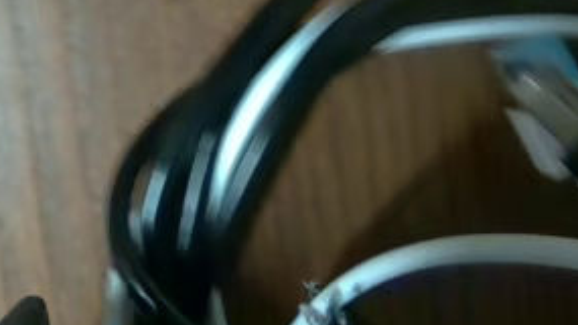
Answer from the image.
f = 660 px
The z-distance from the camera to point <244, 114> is eleven centimetres.
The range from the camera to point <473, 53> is twelve centimetres.
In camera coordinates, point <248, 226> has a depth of twelve centimetres.
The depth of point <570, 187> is thirteen centimetres.
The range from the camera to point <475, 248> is twelve centimetres.
